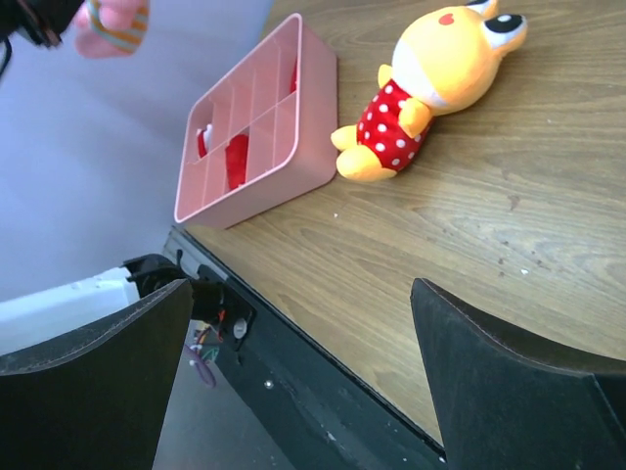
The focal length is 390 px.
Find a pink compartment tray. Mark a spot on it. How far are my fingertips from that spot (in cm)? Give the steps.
Where the fingertips would meet: pixel (299, 288), depth ≈ 14.9 cm
Pink compartment tray: pixel (255, 128), depth ≈ 55.4 cm
Ahead = object depth − fingertip depth = 55.4 − 14.9 = 40.5 cm
Right of the fingertips ≈ -8.0 cm
Down from the fingertips ≈ -17.6 cm
Total distance = √(ahead² + right² + down²) = √(40.5² + (-8.0)² + (-17.6)²) = 44.9 cm
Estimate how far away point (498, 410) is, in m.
0.078
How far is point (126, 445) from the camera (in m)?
0.098
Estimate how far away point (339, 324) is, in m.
0.439
